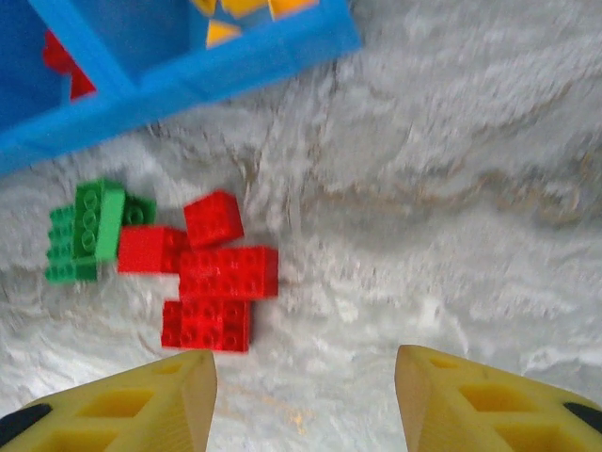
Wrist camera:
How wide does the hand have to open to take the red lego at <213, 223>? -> Approximately 4 cm
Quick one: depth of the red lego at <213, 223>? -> Approximately 24 cm
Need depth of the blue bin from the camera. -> Approximately 25 cm
